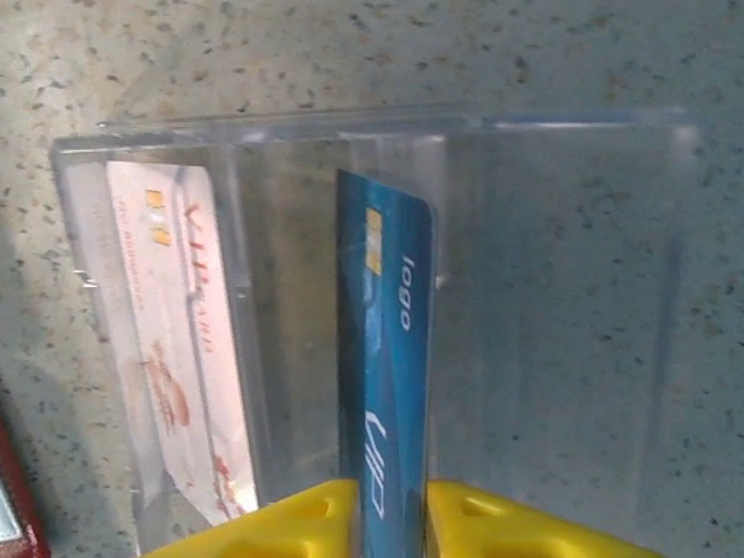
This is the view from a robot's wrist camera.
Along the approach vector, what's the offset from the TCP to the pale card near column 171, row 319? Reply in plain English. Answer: Ignoring sideways offset, the pale card near column 171, row 319 is ahead of the fingertips along the tool axis by 4.3 cm.
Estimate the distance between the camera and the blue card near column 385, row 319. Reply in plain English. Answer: The depth of the blue card near column 385, row 319 is 9.9 cm.
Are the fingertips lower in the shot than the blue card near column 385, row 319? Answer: Yes.
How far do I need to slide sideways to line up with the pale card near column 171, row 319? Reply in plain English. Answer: Compared with the fingertips, the pale card near column 171, row 319 sits off to the side by 4.9 cm to the left.
